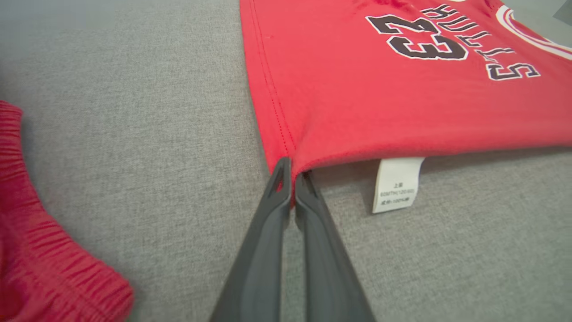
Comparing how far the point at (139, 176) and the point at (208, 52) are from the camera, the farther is the point at (208, 52).
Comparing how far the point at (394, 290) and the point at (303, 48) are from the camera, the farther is the point at (303, 48).
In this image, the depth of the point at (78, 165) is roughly 12.0 cm.
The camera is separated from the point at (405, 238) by 11.4 cm.
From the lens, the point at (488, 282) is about 10.8 cm away.
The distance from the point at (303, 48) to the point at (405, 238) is 16.6 cm.
